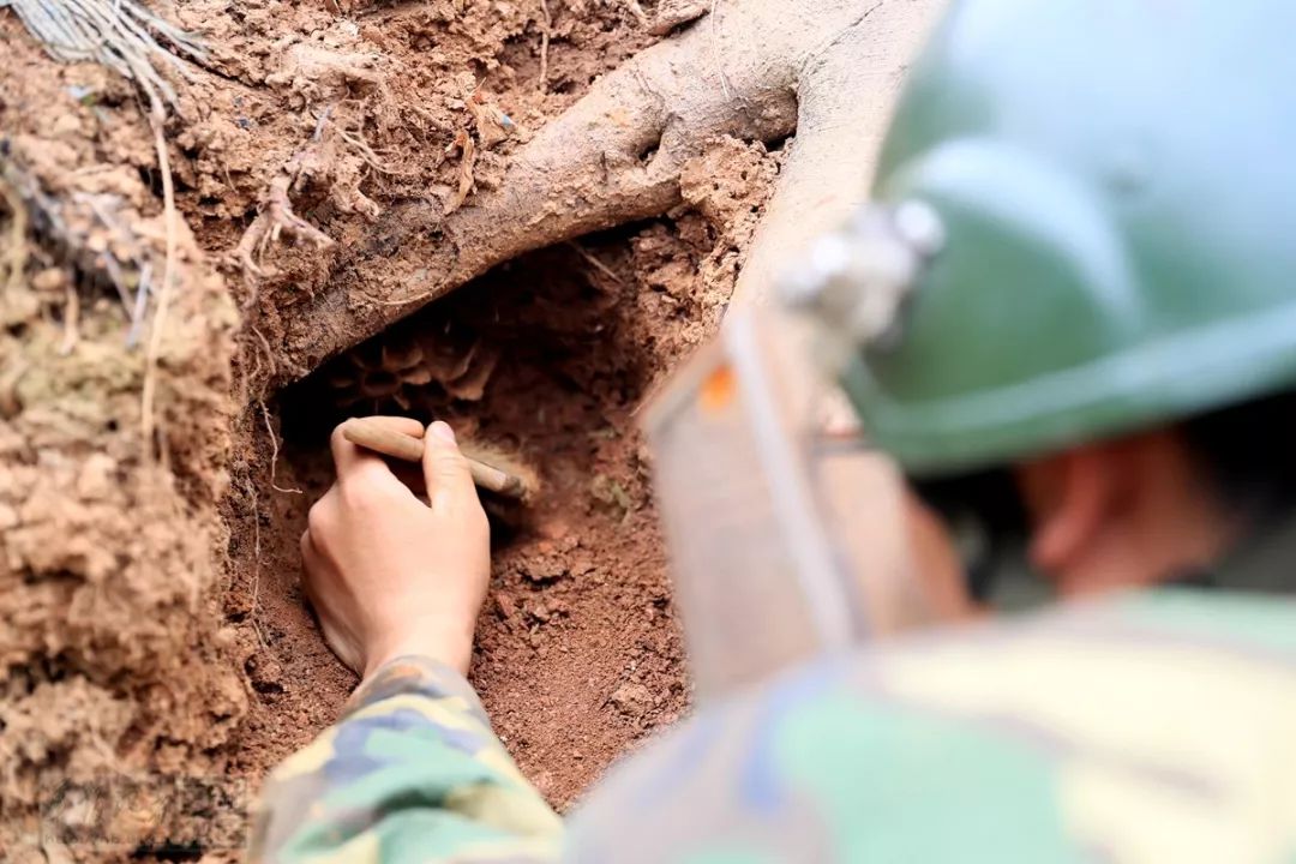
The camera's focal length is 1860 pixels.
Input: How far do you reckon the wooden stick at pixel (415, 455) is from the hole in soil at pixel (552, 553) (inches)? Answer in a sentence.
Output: My estimate is 3.8 inches.
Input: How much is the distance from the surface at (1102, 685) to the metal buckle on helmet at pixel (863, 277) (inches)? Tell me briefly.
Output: Around 5.2 inches.
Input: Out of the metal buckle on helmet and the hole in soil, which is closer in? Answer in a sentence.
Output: That's the metal buckle on helmet.
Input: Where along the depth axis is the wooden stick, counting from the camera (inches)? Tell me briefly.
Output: Close to 33.9 inches.
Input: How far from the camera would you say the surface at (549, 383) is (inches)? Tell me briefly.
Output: Roughly 38.6 inches.
